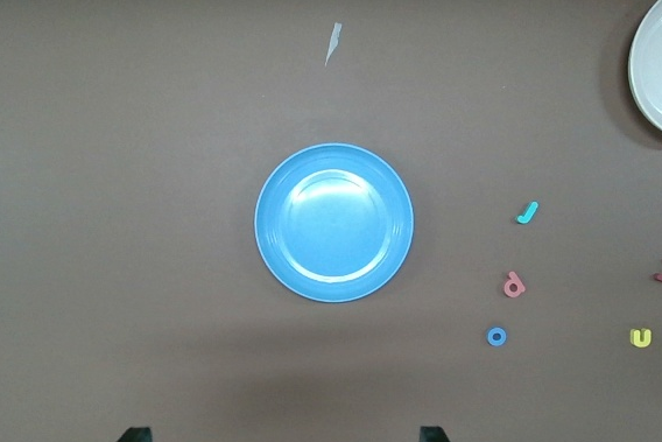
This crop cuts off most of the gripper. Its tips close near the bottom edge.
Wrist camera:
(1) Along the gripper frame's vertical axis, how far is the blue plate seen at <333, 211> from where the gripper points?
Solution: Go 0.095 m up.
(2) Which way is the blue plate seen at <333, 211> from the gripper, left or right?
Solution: right
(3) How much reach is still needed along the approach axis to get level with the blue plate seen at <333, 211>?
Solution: It's 0.428 m.
